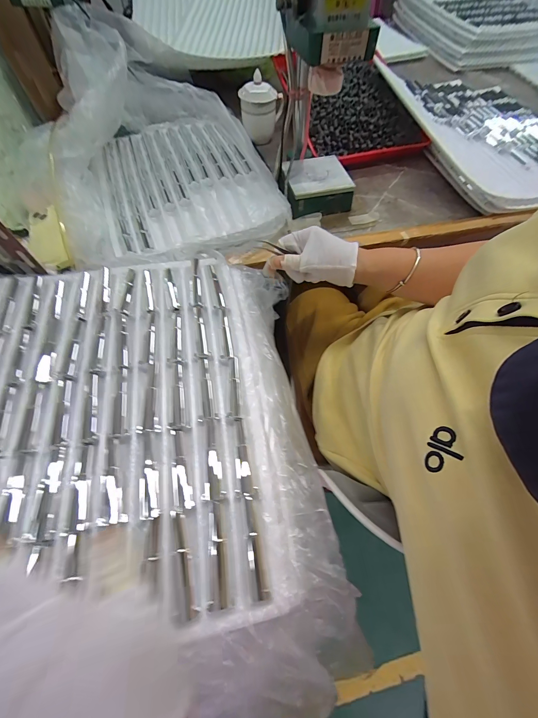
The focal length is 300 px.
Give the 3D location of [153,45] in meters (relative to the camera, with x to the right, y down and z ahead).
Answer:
(-0.245, -0.672, 0.644)

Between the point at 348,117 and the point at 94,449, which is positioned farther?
the point at 348,117

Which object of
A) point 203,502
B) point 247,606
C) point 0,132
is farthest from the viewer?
point 0,132

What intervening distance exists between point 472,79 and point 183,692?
1558mm

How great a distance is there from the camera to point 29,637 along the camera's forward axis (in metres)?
0.16

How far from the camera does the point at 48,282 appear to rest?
41.0 cm

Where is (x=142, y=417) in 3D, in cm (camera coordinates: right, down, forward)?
(-13.2, 6.1, 31.5)

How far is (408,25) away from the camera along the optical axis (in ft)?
3.60

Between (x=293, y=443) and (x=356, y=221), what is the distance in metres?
0.47

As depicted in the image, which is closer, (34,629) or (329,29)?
(34,629)

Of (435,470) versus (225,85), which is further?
(225,85)

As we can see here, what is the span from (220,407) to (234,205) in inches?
16.28

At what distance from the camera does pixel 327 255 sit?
1.218ft

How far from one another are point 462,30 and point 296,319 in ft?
4.01

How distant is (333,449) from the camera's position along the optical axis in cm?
41.0

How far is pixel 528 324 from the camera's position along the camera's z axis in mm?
164

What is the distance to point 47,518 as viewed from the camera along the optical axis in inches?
10.58

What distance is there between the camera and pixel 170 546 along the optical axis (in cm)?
25.6

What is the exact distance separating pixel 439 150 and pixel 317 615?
2.935ft

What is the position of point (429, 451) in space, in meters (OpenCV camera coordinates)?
(0.103, 0.059, 0.184)

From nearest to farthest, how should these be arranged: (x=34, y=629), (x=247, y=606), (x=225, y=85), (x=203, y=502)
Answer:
(x=34, y=629), (x=247, y=606), (x=203, y=502), (x=225, y=85)

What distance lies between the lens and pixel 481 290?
0.22 metres

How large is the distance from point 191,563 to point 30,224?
60.8 centimetres
